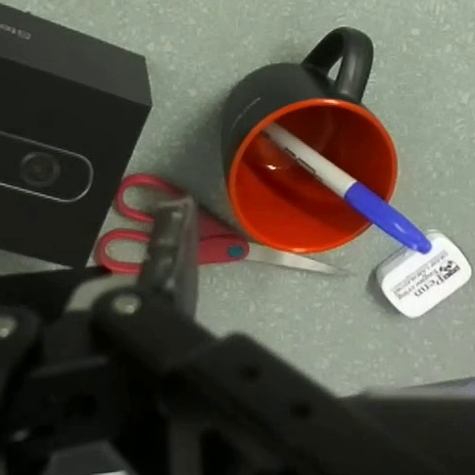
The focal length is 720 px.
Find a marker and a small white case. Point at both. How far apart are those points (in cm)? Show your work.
Marker: pixel (339, 181), depth: about 37.4 cm
Small white case: pixel (417, 276), depth: about 49.1 cm
Gap across the image: about 10.0 cm
Depth gap = 49.1 - 37.4 = 11.7 cm
Distance = sqrt(gap across the image^2 + depth gap^2) = sqrt(10.0^2 + 11.7^2) = 15.4 cm
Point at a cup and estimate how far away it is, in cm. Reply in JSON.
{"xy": [295, 217], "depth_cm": 40.1}
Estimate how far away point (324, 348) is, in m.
0.53
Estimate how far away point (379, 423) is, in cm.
8.9
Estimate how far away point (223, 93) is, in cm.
43.0
